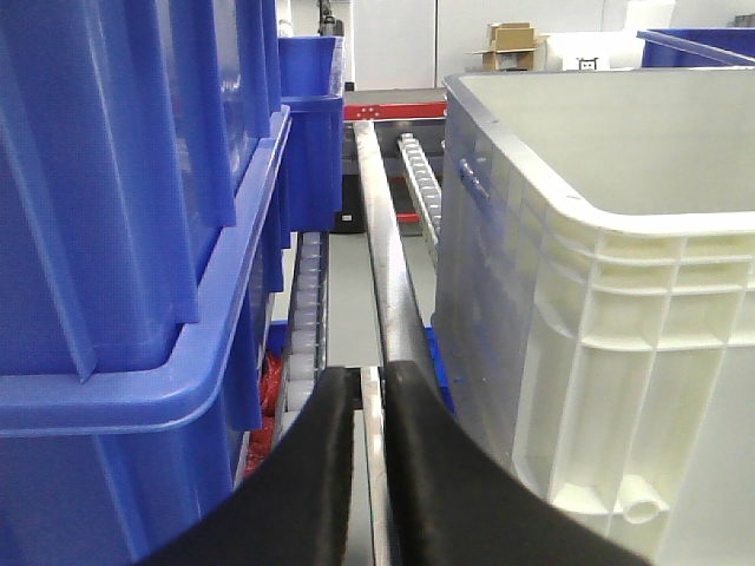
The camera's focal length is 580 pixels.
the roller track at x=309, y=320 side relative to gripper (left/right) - Left.
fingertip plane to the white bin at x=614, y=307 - 8.9 cm.
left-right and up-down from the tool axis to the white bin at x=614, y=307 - Right by 9.2 cm, down by 2.4 cm.
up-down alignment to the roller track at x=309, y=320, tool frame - Down by 18.5 cm.
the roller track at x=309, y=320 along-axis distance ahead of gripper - 38.0 cm.
